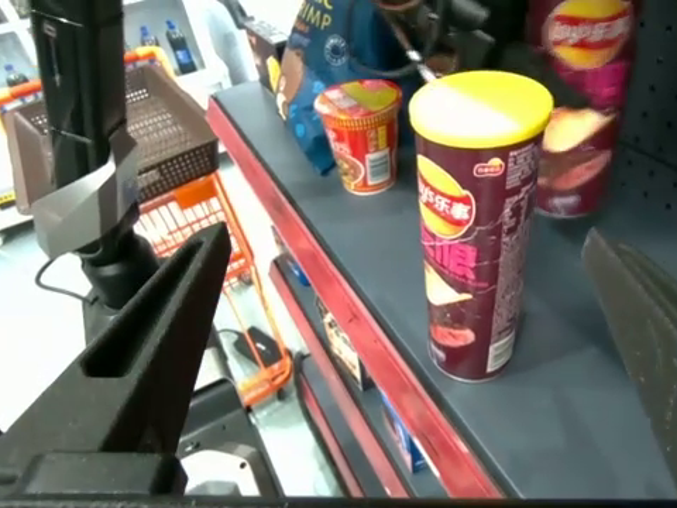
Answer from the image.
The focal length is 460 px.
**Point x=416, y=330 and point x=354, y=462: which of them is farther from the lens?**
The farther one is point x=354, y=462.

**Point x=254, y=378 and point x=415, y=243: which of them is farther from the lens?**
The farther one is point x=254, y=378.

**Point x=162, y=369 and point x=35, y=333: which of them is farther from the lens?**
The farther one is point x=35, y=333.

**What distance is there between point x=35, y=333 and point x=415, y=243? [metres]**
About 1.905 meters, straight-line.

